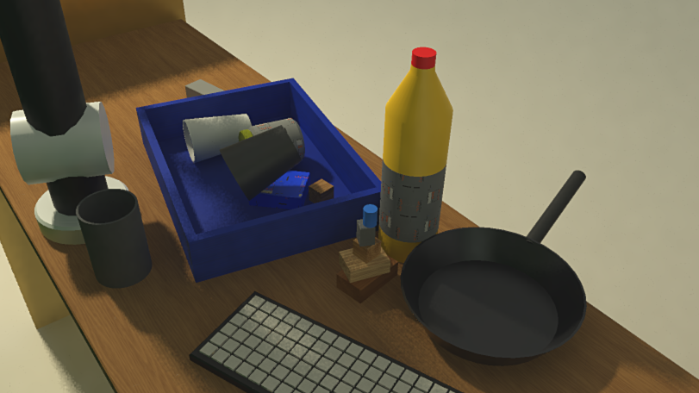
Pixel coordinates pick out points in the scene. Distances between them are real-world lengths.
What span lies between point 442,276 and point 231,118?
472 mm

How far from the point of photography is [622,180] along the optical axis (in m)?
2.519

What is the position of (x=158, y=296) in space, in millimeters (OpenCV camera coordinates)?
(-263, 138, 886)

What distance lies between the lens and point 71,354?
1802 mm

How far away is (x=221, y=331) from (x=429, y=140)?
35.7cm

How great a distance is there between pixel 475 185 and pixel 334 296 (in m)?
1.673

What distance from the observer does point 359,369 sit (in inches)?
30.42

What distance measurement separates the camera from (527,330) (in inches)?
33.17

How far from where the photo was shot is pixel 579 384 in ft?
2.560

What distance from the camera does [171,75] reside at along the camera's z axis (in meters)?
1.422

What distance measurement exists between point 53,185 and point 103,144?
0.108 m

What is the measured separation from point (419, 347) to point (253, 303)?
0.734ft

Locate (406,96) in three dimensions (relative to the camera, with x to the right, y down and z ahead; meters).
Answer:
(0.071, -0.124, 0.810)

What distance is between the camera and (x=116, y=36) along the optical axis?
1585mm

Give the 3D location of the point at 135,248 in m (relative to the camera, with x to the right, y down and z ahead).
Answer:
(-0.291, 0.071, 0.878)

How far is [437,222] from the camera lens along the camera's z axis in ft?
3.052

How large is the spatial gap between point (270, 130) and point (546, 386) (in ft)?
1.743

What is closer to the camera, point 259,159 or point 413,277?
point 413,277

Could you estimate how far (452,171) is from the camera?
2.554 metres
